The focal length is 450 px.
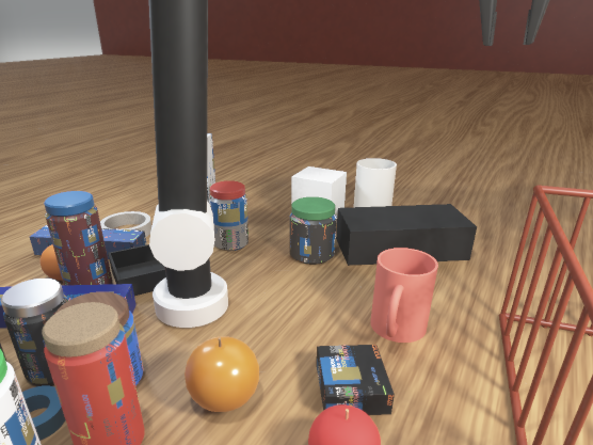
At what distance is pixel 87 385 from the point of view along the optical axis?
13.46 inches

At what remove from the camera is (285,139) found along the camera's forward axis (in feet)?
5.047

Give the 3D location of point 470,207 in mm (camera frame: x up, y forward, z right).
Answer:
(31, 979, 374)

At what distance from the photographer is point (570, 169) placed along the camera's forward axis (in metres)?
1.241

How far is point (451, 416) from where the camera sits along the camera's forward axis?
17.72 inches

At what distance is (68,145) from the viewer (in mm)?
1448

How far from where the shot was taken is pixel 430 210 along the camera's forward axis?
2.604ft

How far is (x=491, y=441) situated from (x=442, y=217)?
412 millimetres

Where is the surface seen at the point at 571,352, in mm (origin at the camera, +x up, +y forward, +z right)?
(-96, 331, 202)

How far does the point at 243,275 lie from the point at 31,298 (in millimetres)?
318

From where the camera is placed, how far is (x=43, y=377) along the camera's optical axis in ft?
1.531

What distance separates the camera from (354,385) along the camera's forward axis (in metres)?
0.447

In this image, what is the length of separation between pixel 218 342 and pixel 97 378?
0.128 meters

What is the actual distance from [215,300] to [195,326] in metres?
0.042

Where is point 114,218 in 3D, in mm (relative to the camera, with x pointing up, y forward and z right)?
(8, 859, -355)

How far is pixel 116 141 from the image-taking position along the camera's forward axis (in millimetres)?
1503

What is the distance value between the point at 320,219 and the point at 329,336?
8.09 inches
